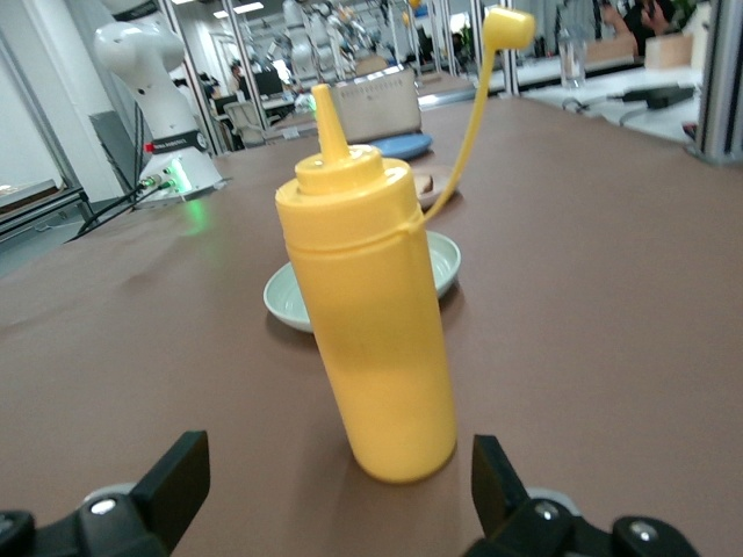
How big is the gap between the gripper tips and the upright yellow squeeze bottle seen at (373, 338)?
5.0 cm.
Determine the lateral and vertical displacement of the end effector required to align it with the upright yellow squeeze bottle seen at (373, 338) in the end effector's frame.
1.1 cm to the right, 3.0 cm up.
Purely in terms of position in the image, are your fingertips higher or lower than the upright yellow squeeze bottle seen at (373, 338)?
Lower.
